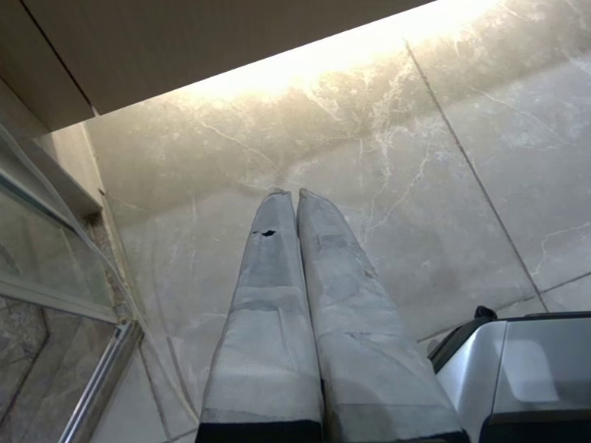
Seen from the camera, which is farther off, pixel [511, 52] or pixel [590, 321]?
Pixel [511, 52]

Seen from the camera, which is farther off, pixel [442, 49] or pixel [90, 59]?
Pixel [442, 49]

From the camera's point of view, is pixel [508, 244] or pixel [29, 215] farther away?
Pixel [508, 244]

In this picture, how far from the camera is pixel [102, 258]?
62.9 centimetres

